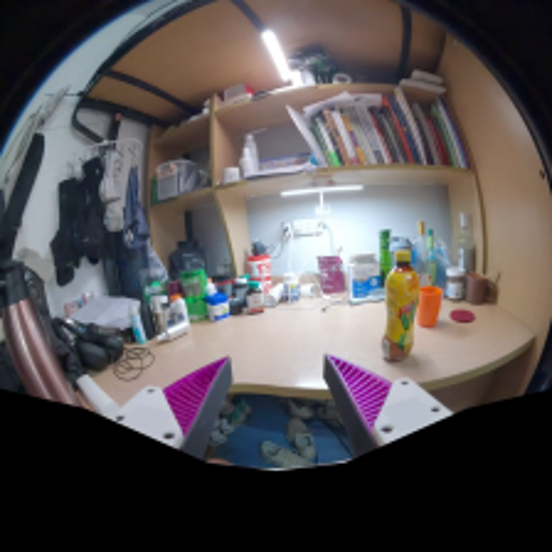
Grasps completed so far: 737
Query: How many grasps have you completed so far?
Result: I have completed 737 grasps so far.
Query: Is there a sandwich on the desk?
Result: No, I don't see a sandwich on the desk.
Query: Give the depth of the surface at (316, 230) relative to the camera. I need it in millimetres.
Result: 1031 mm.
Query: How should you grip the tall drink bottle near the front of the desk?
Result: Gently around the middle, keeping it upright.
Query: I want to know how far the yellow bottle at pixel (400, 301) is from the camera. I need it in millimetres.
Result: 332 mm.
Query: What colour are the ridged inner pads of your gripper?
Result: The ridged pads are purple-pink.
